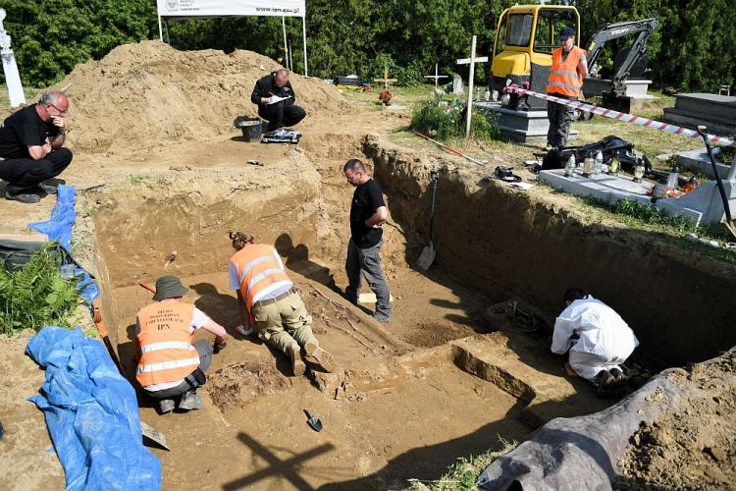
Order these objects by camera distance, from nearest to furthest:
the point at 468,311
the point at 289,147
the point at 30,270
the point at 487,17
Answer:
the point at 30,270
the point at 468,311
the point at 289,147
the point at 487,17

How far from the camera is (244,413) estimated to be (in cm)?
504

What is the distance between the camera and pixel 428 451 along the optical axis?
4.87m

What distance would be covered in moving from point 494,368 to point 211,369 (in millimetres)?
3018

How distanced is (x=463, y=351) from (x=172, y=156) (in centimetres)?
602

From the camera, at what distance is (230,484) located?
421cm

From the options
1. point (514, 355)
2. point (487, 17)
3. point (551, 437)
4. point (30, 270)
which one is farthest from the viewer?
point (487, 17)

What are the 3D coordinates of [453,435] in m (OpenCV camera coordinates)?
(0.83, 1.84, 5.09)

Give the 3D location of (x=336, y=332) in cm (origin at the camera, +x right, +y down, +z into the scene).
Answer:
(-39, 108, 648)

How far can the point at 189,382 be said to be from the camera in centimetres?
466

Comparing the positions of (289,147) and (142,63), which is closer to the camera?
(289,147)

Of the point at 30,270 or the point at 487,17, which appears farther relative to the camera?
the point at 487,17

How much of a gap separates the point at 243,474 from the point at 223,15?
1330 cm

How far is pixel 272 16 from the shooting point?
52.4 ft

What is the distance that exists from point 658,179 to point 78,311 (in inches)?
305

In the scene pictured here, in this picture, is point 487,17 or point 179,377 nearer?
point 179,377

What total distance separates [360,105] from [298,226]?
6.32 meters

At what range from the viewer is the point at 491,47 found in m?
21.0

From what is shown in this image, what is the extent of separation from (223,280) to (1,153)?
126 inches

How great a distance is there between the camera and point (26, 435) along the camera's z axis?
11.3 ft

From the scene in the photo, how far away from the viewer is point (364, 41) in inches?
764

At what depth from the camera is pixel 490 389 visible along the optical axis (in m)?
5.69

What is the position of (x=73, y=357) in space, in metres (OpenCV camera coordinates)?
(-2.16, 0.82, 3.84)
